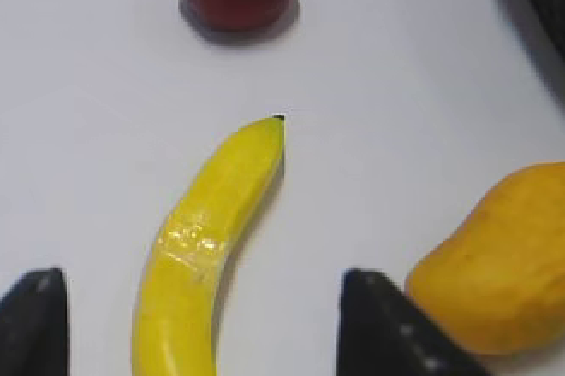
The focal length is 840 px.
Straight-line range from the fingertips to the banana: 23.4 centimetres.
